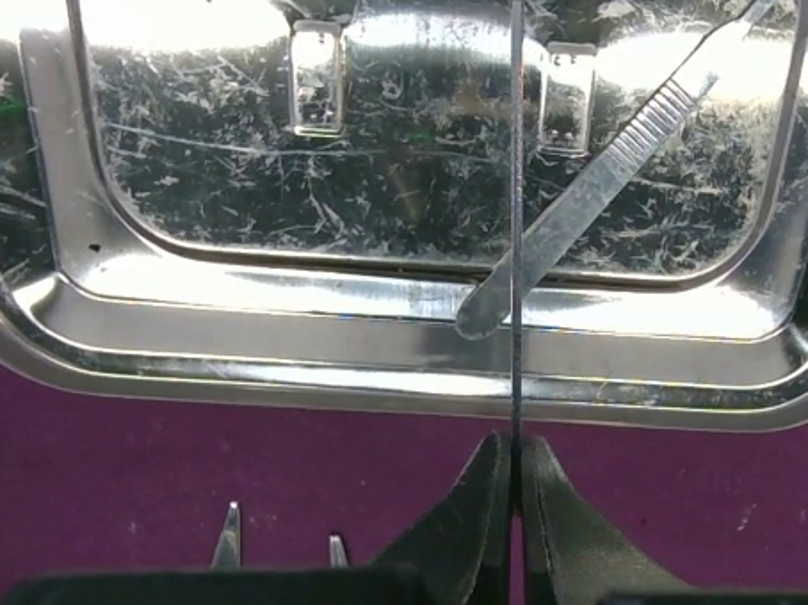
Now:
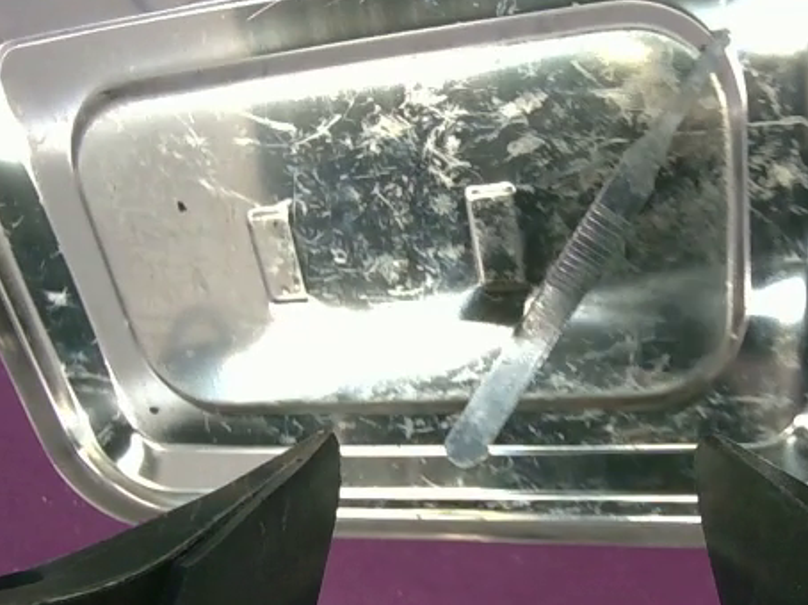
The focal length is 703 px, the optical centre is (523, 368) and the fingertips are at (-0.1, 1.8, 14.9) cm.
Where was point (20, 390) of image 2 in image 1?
out of view
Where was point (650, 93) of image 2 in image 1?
out of view
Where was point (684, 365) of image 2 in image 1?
[708, 254]
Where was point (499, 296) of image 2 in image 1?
[552, 160]
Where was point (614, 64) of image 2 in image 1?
out of view
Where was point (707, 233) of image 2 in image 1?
[757, 128]
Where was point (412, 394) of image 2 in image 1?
[433, 255]
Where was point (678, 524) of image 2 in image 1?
[675, 411]
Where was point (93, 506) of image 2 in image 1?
out of view
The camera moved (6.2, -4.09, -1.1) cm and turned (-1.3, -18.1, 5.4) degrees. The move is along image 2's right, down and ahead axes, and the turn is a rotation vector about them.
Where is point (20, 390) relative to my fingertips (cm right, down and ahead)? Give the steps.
In image 1: out of view, so can't triangulate
Depth ≈ 21.3 cm
Right of the camera ≈ -15.5 cm
Down from the camera ≈ 0.7 cm
Offset = (right, down, depth) - fingertips = (-15.5, 0.7, 21.3) - (-0.1, 1.8, 14.9) = (-15.4, -1.1, 6.4) cm
Between the fingers? no
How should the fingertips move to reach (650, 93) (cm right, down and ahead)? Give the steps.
In image 1: out of view, so can't triangulate
Depth ≈ 14.8 cm
Right of the camera = (x - centre x) * depth / focal length = (650 - 523) * 14.8 / 703 = 2.7 cm
Down from the camera = (y - centre y) * depth / focal length = (93 - 368) * 14.8 / 703 = -5.8 cm
Offset = (right, down, depth) - fingertips = (2.7, -5.8, 14.8) - (-0.1, 1.8, 14.9) = (2.8, -7.6, -0.1) cm
Between the fingers? no
